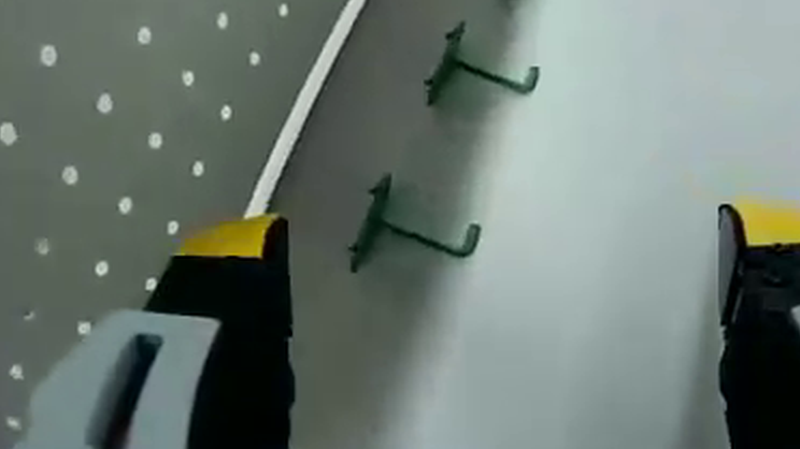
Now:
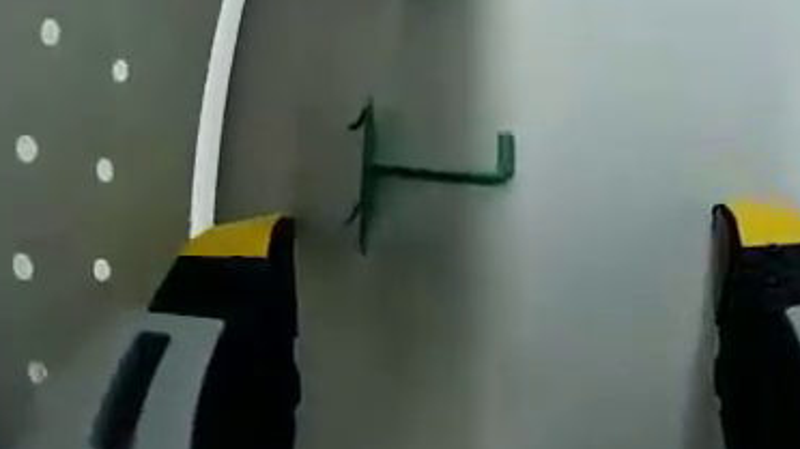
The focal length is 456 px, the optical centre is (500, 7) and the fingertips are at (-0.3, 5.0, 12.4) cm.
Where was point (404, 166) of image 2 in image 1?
[401, 227]
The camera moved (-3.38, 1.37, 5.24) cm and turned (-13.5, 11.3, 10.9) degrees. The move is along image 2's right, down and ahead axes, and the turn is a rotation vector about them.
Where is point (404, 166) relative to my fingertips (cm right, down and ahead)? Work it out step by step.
Match in image 1: (401, 227)
Lens distortion: noticeable, but triangulation still works here
Corrected for the turn = (401, 227) rotated by (13.5, -11.3, -10.9) degrees = (348, 136)
Parallax in x = 348 − 404 = -56 px
Pixels from centre = 348 − 500 = -152 px
Depth = (focal length × move right − pixels from centre × move ahead) / parallax = (456 × (-3.38) − (-152) × 5.24) / (-56) = (-1541.28 − (-796.48)) / (-56) = -744.8 / (-56) = 13.3 cm
Right of the camera ≈ -3.0 cm
Down from the camera ≈ 4.9 cm
Offset = (right, down, depth) − fingertips = (-3.0, 4.9, 13.3) − (-0.3, 5.0, 12.4) = (-2.7, -0.1, 0.9) cm
Would the fingertips close on that exact spot? maybe
